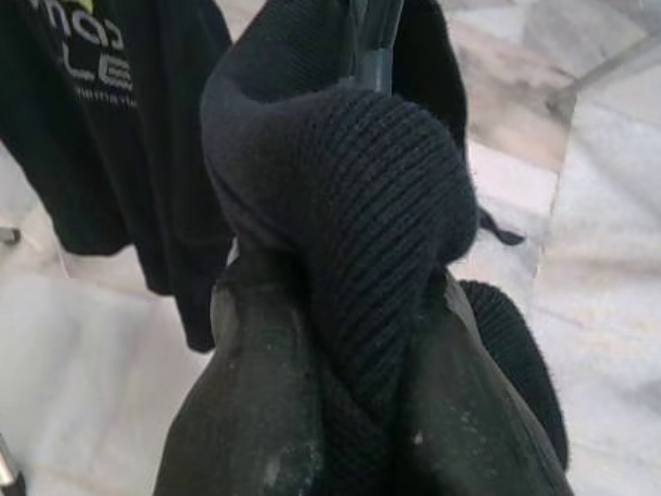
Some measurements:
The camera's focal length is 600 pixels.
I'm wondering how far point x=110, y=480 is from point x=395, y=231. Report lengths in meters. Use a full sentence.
From point x=395, y=231 to point x=110, y=480 it is 0.828m.

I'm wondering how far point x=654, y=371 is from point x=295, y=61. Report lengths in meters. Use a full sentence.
From point x=295, y=61 to point x=654, y=371 it is 0.903m.

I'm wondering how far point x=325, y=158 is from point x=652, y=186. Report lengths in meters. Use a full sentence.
From point x=652, y=186 to point x=325, y=158 it is 1.170m.

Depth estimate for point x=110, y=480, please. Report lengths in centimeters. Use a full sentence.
In camera coordinates, point x=110, y=480 has a depth of 76.6cm.

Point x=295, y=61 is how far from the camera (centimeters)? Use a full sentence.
Point x=295, y=61 has a depth from the camera of 12.8cm.

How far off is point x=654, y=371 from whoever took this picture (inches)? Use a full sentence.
Point x=654, y=371 appears at a camera distance of 34.3in.

